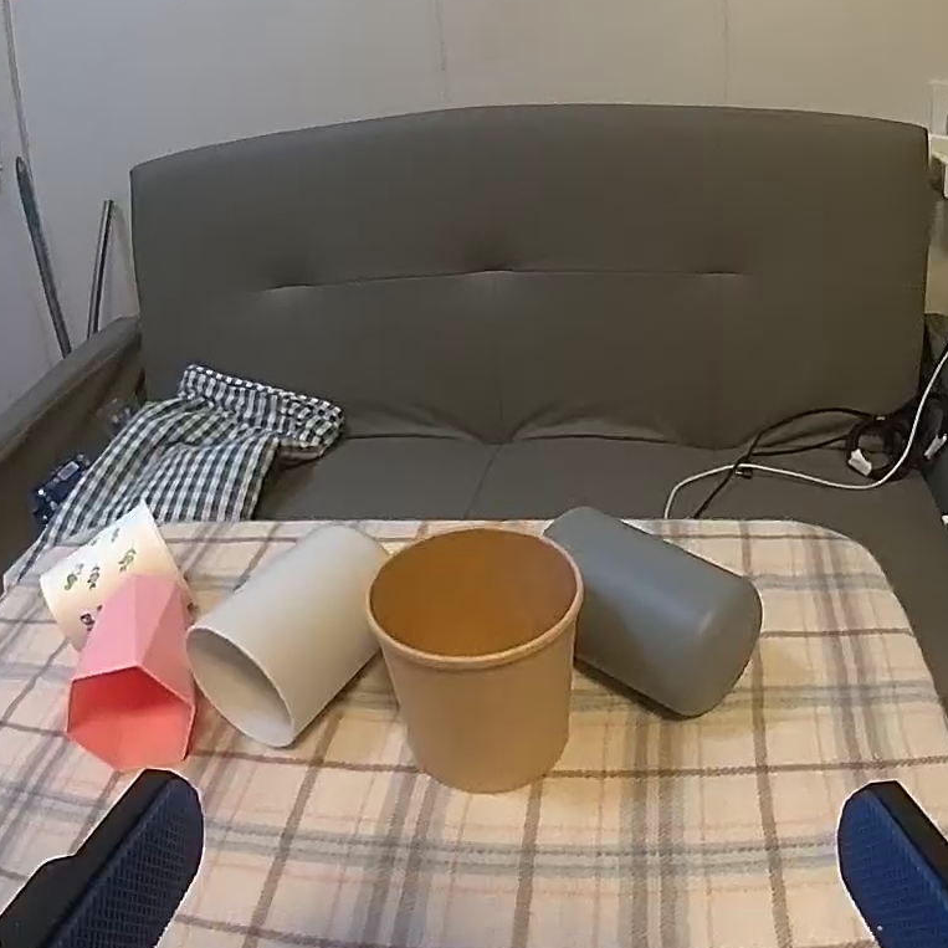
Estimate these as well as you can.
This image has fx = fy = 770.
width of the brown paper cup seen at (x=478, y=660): 0.075 m
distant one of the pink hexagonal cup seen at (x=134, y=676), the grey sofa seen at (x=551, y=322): The grey sofa
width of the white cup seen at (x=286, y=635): 0.068 m
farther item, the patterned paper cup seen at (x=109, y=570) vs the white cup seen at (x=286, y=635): The patterned paper cup
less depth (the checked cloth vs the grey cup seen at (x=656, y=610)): The grey cup
